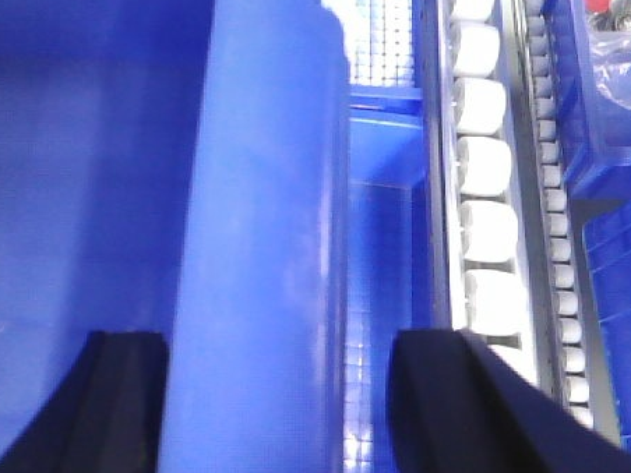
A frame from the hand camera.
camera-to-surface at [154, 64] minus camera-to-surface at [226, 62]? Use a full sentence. How much farther the surface at [154, 64] is than the surface at [226, 62] from the camera: 7.0in.
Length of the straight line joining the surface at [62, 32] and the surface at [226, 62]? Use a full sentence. As the crow flies, the surface at [62, 32] to the surface at [226, 62] is 7.5in.
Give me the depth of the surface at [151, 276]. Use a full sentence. Seen from the camera, the surface at [151, 276] lies at a depth of 10.8in.
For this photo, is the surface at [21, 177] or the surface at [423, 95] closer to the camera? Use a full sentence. Weighing the surface at [21, 177] against the surface at [423, 95] for camera distance, the nearer is the surface at [21, 177].
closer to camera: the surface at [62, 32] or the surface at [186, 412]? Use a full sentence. Measured from the camera, the closer of the surface at [62, 32] and the surface at [186, 412] is the surface at [186, 412].
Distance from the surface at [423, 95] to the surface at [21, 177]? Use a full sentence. The vector from the surface at [21, 177] to the surface at [423, 95] has a length of 10.6in.
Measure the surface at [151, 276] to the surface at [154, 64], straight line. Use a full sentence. In the real scene, the surface at [151, 276] and the surface at [154, 64] are separated by 3.8in, point to point.
